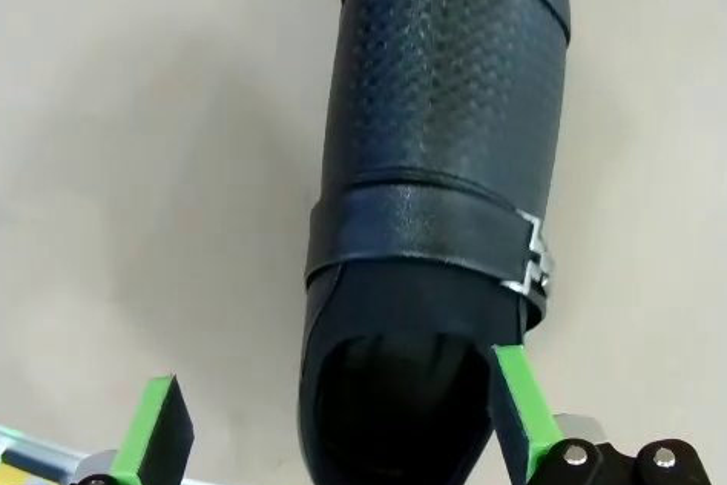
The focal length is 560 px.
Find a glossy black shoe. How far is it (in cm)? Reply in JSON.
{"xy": [428, 270], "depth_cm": 14.3}
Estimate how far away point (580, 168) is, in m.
0.221
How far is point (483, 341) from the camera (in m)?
0.144
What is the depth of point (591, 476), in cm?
8.5
